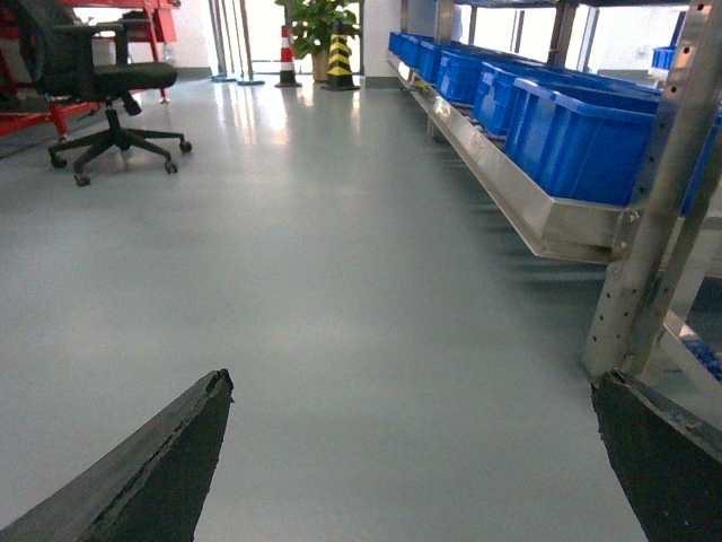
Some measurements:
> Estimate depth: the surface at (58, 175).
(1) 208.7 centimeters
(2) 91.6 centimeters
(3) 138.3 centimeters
1
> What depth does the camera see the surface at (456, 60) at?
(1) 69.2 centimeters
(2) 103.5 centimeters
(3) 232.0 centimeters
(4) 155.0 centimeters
4
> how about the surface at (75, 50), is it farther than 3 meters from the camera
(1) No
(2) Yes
1
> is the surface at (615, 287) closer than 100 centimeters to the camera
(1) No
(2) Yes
2
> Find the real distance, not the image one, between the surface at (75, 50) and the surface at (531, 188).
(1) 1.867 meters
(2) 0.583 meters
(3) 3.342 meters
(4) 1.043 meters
1
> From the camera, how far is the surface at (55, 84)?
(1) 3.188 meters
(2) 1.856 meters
2
